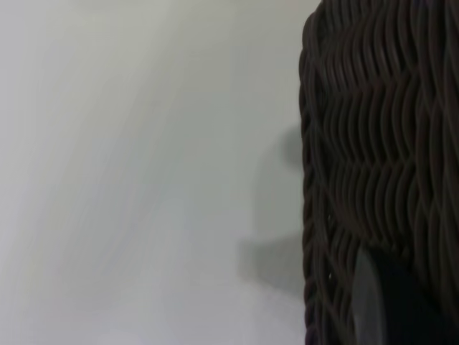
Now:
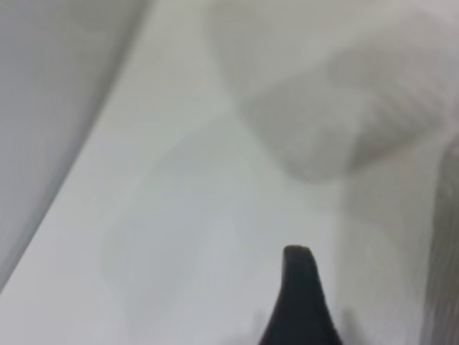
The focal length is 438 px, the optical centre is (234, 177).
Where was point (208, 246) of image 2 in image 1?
[137, 52]
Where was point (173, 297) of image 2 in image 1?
[102, 107]
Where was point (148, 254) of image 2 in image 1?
[75, 59]
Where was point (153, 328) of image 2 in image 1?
[82, 136]
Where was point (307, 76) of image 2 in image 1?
out of view
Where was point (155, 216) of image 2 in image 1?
[81, 15]
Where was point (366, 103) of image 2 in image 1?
out of view
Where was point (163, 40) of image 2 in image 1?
out of view
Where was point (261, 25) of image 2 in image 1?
out of view
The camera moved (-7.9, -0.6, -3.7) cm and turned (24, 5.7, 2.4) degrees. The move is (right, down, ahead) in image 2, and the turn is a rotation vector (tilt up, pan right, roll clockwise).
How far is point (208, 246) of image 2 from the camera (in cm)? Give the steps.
In image 1: (137, 52)
Lens distortion: small
Without the rotation = (137, 52) rotated by (-24, -5.7, -2.4) degrees = (92, 244)
Shift in x = 92 - 208 = -116 px
Pixels from centre = 92 - 234 = -142 px
Depth = (focal length * move right - pixels from centre * move ahead) / shift = (438 * (-7.9) - (-142) * (-3.7)) / (-116) = (-3460.2 - 525.4) / (-116) = -3985.6 / (-116) = 34.4 cm
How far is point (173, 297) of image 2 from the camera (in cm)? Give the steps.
In image 1: (102, 107)
Lens distortion: small
Without the rotation = (102, 107) rotated by (-24, -5.7, -2.4) degrees = (49, 302)
Shift in x = 49 - 173 = -124 px
Pixels from centre = 49 - 234 = -185 px
Depth = (focal length * move right - pixels from centre * move ahead) / shift = (438 * (-7.9) - (-185) * (-3.7)) / (-124) = (-3460.2 - 684.5) / (-124) = -4144.7 / (-124) = 33.4 cm
